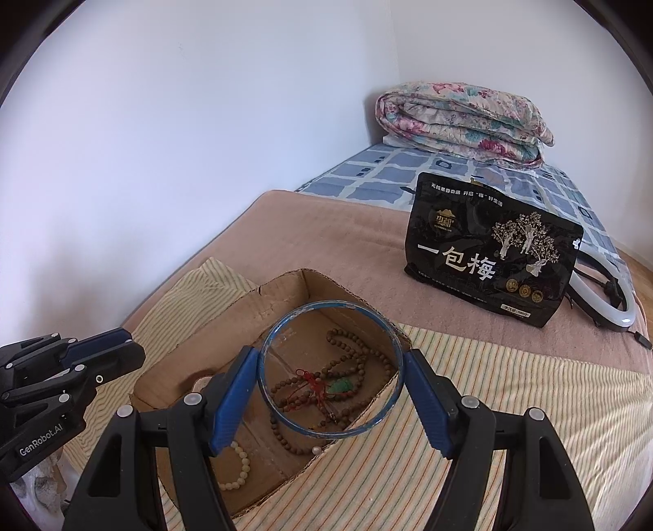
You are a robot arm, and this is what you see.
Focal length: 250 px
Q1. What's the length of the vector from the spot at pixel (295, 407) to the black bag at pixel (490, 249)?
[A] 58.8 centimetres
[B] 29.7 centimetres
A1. [B]

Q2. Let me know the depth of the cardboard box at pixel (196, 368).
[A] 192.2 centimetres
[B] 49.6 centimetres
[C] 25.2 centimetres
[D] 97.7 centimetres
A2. [C]

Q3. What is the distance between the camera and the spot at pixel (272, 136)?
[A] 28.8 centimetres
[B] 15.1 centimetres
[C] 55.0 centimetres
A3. [C]

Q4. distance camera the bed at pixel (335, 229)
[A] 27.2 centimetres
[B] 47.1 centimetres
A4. [B]

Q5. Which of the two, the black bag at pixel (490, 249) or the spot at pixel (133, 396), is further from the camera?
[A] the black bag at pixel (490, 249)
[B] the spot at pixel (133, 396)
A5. [A]

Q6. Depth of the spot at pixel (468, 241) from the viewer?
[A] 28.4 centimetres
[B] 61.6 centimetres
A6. [A]

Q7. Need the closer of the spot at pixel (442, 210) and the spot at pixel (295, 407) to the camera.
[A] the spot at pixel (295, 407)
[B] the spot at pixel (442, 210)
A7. [A]

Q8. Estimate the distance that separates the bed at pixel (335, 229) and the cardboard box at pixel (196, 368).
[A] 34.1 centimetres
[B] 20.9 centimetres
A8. [A]

